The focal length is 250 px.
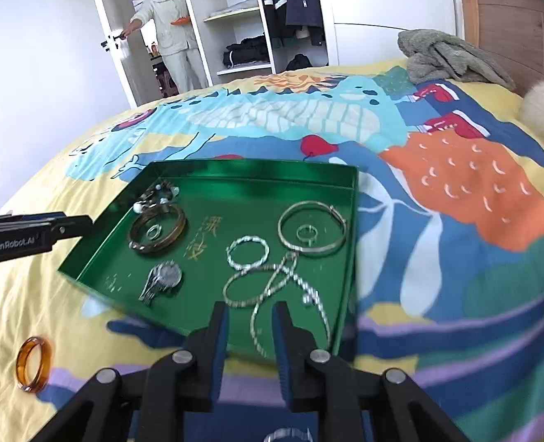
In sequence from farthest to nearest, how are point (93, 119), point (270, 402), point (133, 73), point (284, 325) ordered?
point (133, 73) → point (93, 119) → point (270, 402) → point (284, 325)

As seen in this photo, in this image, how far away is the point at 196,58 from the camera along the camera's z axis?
1.580 metres

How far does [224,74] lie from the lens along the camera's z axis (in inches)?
55.51

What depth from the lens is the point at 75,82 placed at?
1.370m

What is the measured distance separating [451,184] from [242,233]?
0.248 meters

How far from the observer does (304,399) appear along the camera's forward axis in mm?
61

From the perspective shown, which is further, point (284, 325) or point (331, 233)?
point (331, 233)

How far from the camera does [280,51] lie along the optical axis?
4.277 ft

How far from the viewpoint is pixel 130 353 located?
17.0cm

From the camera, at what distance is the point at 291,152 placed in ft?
1.164

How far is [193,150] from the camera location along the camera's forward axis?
1.380ft

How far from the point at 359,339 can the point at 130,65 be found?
8.442ft

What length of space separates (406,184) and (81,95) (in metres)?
2.327

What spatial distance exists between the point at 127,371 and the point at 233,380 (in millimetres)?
91

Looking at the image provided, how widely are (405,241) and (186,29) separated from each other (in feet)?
6.647

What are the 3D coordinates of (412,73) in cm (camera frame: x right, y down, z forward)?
(35.7, -37.3, 48.4)

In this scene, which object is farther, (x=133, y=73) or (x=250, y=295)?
(x=133, y=73)

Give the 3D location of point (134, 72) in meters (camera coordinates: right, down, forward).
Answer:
(-1.230, -1.424, 1.815)

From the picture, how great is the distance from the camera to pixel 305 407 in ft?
0.202

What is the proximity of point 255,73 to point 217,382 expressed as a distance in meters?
1.627

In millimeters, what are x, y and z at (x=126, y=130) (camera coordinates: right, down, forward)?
(-450, -298, 668)

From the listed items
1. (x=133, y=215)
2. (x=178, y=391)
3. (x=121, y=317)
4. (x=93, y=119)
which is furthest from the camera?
(x=93, y=119)

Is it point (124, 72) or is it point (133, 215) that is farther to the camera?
point (124, 72)
